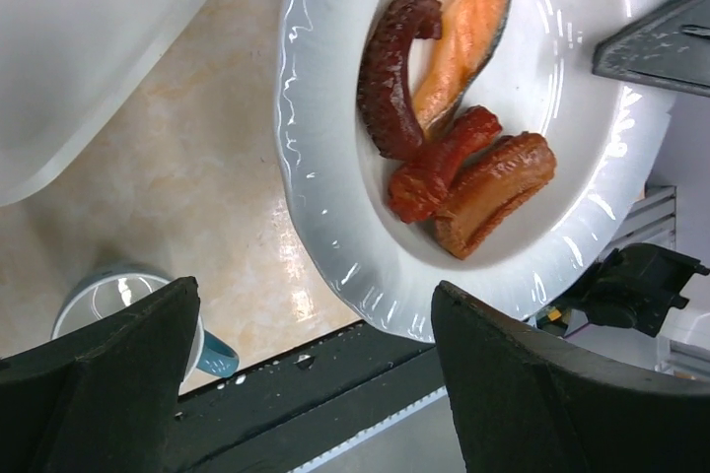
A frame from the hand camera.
### Along the tool's pointing axis, how far past the tip is the plate at [601, 117]? (Unit: millimetres) No need to be exact. Write numbers in words.
Ninety-five millimetres.

### Align with the plate at [601, 117]: left or right?
Right.

### How should I move, left or right, to get my gripper in line with the white dish at [15, 74]?
Left.

